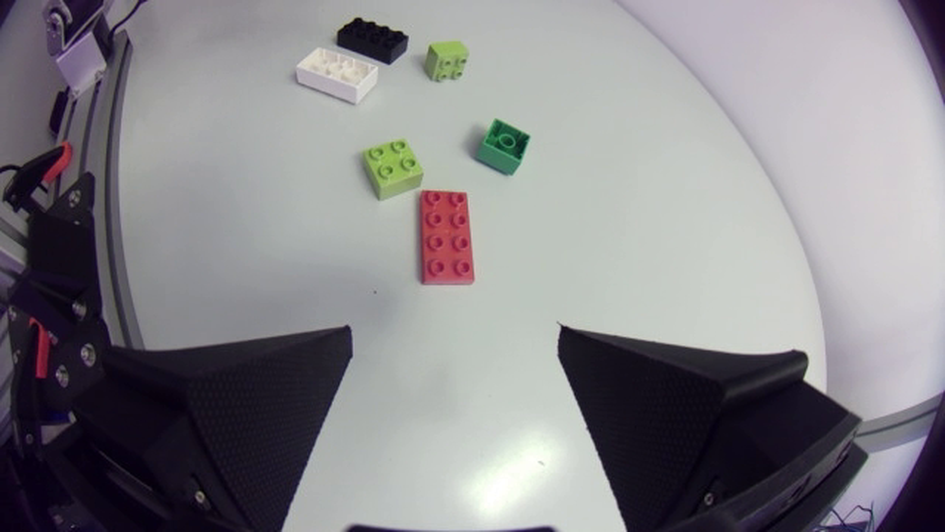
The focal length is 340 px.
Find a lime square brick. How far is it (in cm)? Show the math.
Position in the image: (394, 172)
Edges: (370, 176), (416, 159)
Size in pixels = sqrt((416 - 370)**2 + (176 - 159)**2) = 49 px
Real size ~ 3.2 cm
Depth = focal length * real size / size in pixels = 340 * 3.2 / 49 = 22.2 cm
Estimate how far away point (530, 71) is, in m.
0.318
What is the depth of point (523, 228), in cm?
24.0
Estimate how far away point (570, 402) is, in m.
0.201
